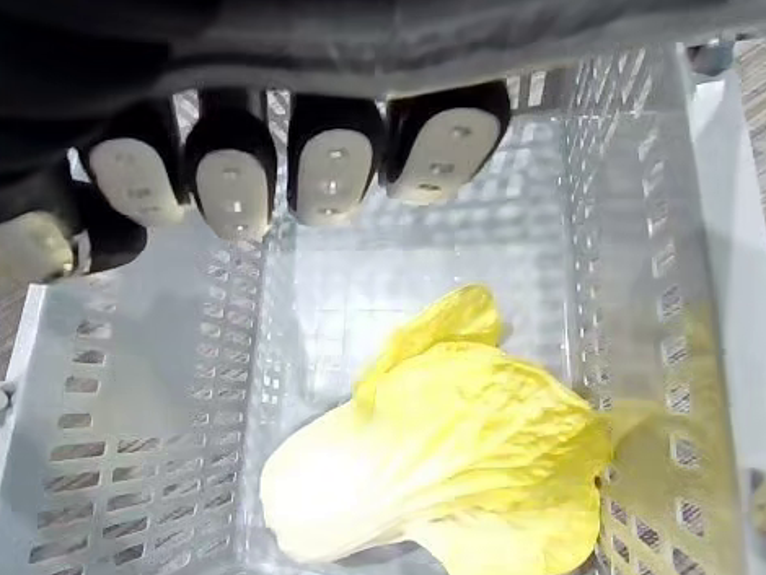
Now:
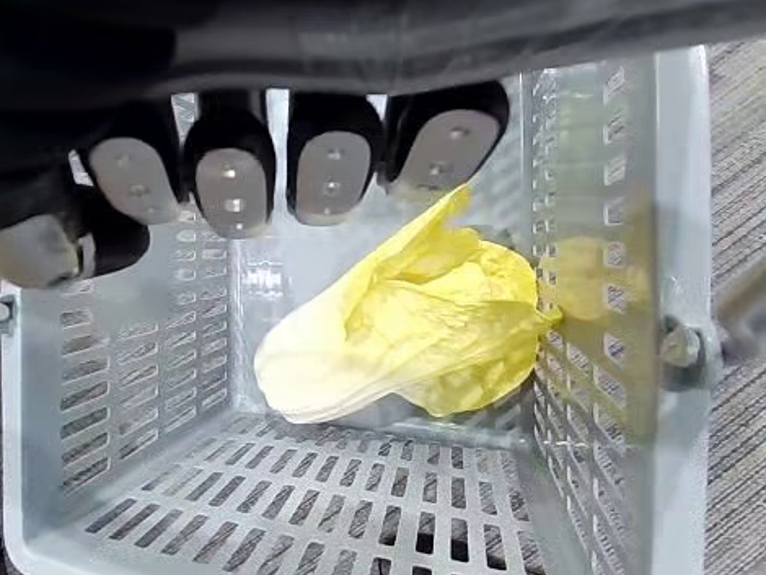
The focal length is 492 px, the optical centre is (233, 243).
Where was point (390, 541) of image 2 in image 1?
out of view
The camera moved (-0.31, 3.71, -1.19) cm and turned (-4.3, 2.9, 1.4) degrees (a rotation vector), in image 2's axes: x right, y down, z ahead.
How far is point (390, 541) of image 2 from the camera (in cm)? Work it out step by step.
Same point in image 1: out of view, so can't triangulate
Depth by eye ≈ 22.1 cm
